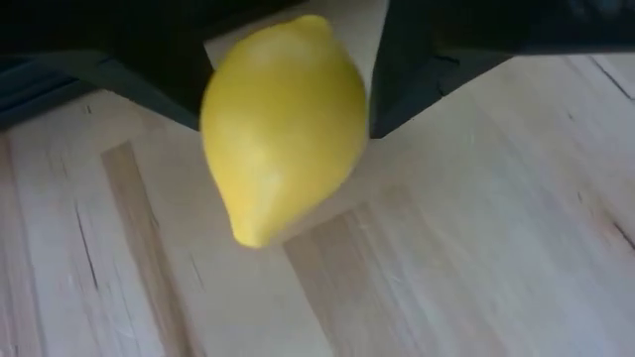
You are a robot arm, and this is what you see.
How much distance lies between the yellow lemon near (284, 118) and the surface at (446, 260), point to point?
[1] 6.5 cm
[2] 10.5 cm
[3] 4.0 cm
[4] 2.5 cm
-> [1]
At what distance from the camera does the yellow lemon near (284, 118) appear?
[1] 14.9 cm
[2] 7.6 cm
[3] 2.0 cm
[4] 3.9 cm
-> [2]
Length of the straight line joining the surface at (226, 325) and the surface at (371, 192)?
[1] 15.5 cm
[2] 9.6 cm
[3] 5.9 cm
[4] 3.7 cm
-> [3]
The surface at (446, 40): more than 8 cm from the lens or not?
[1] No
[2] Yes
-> [1]
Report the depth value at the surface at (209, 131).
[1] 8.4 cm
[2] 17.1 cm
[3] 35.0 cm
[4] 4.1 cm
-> [1]
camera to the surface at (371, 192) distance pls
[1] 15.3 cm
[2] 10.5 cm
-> [2]
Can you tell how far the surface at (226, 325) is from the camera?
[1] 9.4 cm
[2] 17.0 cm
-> [1]
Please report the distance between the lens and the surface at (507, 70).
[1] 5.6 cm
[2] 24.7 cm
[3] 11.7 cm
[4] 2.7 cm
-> [3]
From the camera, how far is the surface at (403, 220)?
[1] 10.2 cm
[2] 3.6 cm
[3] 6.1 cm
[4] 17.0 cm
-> [1]
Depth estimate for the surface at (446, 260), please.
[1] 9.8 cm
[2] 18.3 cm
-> [1]
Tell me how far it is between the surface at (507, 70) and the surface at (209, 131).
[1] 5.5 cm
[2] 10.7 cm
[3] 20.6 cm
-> [2]
